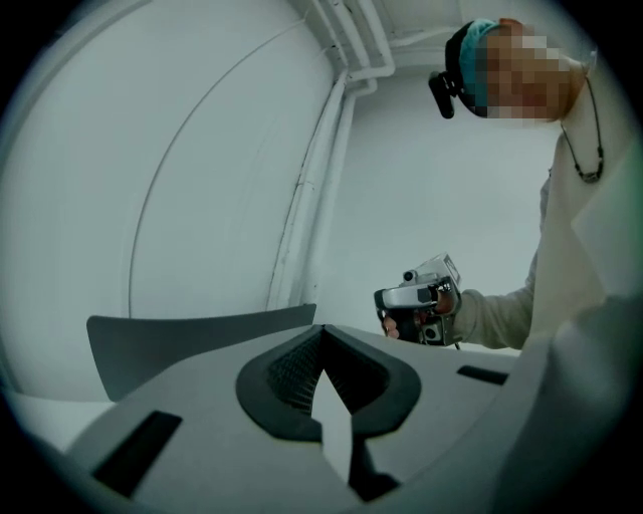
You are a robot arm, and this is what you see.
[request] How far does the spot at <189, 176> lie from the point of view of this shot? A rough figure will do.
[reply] 33cm
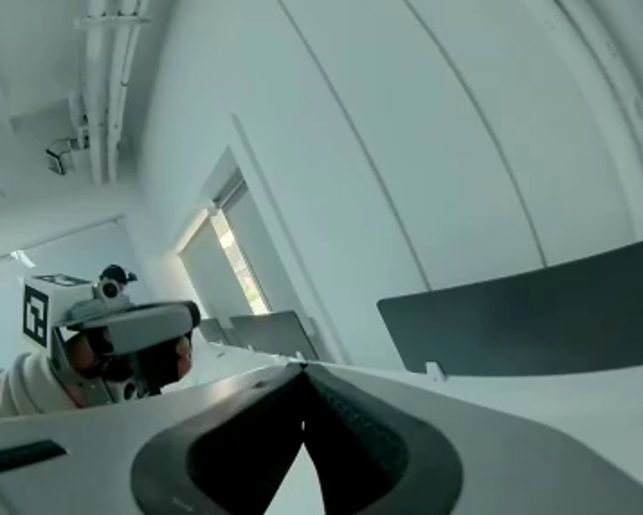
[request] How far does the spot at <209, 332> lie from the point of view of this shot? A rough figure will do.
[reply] 222cm
